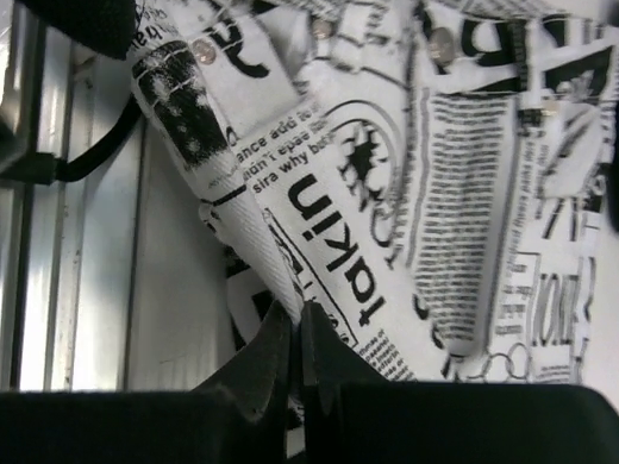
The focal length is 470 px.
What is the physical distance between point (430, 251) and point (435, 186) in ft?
0.105

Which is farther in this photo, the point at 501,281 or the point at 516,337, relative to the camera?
the point at 516,337

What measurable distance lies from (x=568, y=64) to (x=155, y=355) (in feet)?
0.774

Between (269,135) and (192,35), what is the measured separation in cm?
4.3

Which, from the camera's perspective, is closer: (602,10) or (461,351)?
(461,351)

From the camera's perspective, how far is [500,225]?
220mm

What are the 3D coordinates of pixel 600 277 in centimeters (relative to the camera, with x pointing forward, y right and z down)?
(30.3, 18.7, 3.0)

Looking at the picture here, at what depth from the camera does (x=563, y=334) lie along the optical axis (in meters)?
0.285

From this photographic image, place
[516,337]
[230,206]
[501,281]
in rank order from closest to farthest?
[230,206] < [501,281] < [516,337]

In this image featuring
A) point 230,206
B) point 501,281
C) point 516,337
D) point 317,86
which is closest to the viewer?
point 230,206

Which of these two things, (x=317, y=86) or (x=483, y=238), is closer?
(x=317, y=86)

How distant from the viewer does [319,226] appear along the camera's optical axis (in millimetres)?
175

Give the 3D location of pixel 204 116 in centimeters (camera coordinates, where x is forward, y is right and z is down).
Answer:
(13.9, -3.1, -3.4)

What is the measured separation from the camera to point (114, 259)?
0.171 metres

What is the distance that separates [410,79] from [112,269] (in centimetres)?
14.9

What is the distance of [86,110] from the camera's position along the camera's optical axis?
0.166 metres

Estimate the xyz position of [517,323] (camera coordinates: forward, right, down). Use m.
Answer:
(0.267, 0.118, 0.052)

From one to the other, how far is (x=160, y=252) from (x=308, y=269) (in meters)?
0.058

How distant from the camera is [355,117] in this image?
194 mm

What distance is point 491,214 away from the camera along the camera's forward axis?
0.728 feet

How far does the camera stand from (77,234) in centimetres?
16.6

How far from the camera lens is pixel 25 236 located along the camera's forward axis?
15.8cm

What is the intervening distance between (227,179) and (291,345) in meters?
0.056
